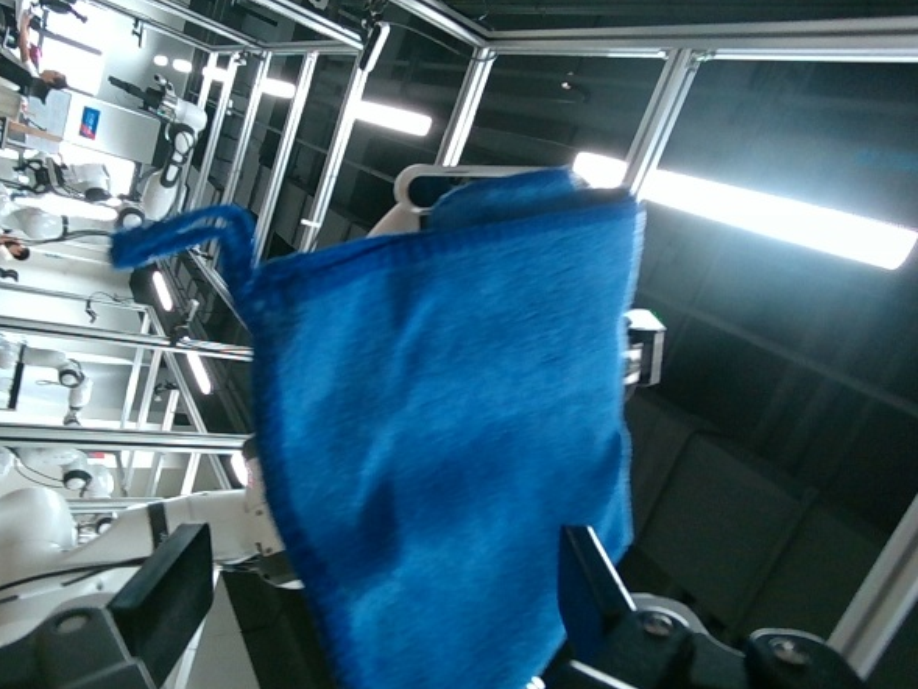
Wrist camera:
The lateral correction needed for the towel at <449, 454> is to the right.
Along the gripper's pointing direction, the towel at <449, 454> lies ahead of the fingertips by 0.01 m.
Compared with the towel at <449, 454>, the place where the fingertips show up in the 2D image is lower.
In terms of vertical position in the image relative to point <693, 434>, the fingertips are further down.
